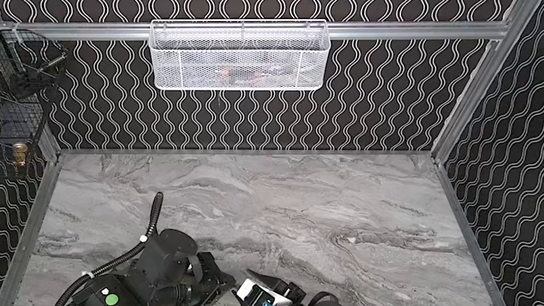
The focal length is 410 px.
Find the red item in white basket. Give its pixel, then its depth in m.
(226, 71), 0.971 m
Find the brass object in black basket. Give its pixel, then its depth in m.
(19, 148), 0.823 m
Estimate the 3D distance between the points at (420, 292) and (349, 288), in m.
0.163
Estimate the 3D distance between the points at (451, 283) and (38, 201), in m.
1.109
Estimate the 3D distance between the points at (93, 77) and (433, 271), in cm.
98.4
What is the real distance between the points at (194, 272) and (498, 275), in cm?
80.5
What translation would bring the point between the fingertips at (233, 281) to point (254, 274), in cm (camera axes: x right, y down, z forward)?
3.5, -1.8, -2.6
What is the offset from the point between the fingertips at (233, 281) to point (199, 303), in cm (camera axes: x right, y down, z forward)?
-5.5, 1.7, -8.5
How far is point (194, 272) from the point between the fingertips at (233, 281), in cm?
10.9
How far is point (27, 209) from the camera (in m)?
1.132
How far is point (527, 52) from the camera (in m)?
0.907
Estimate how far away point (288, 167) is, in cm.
118.4
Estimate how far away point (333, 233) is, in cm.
104.5
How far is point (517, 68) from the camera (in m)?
0.935
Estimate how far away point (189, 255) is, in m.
0.543
